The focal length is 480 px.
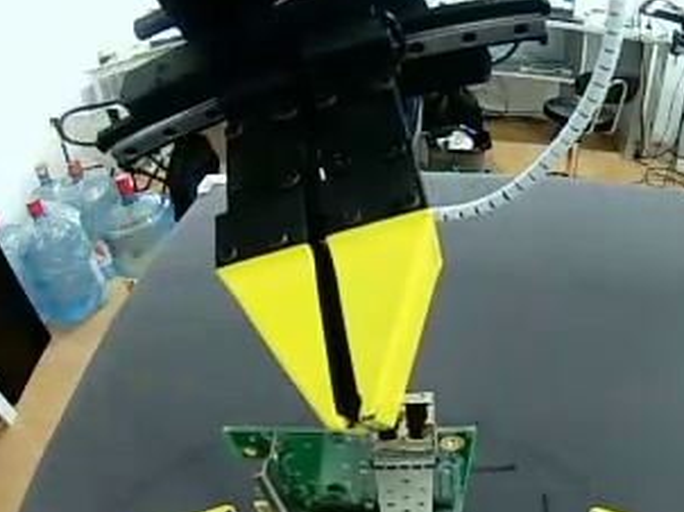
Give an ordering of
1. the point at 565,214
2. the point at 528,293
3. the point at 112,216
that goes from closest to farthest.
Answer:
the point at 528,293
the point at 565,214
the point at 112,216

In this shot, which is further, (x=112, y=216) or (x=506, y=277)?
(x=112, y=216)

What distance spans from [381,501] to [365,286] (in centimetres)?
7.0

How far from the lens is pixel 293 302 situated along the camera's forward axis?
9.9 cm

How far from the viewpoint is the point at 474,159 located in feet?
6.821

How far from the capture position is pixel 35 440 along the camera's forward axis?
1.191m

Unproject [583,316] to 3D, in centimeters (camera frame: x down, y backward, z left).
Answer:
(4.3, -33.7, -18.8)

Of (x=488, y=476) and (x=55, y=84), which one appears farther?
(x=55, y=84)

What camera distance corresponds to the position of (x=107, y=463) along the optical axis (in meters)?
0.276

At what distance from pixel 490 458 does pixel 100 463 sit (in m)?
0.259

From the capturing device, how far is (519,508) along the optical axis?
221mm

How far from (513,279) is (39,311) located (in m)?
1.786

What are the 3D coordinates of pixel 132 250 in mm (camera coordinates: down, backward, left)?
(-40, -1434, 674)

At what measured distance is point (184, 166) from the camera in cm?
202.8

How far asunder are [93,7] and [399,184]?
2.837 m

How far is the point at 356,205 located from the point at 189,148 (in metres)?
2.105

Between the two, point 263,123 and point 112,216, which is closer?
point 263,123

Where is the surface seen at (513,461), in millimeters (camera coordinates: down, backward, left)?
(118, -246, -99)

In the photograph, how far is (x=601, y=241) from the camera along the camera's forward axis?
0.417 meters

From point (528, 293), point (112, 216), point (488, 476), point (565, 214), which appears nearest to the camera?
point (488, 476)

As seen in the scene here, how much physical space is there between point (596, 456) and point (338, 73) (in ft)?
0.837

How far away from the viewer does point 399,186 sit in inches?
4.01

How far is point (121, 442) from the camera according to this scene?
289 millimetres
